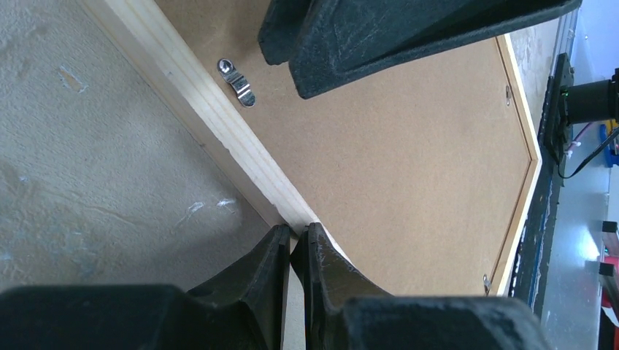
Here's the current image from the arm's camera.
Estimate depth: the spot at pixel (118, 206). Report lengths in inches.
4.5 in
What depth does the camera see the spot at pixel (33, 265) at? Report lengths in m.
0.100 m
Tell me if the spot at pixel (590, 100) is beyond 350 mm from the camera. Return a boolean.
true
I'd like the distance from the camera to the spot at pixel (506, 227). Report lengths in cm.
35.2 cm
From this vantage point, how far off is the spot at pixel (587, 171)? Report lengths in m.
0.657 m
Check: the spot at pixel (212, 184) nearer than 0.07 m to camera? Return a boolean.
false
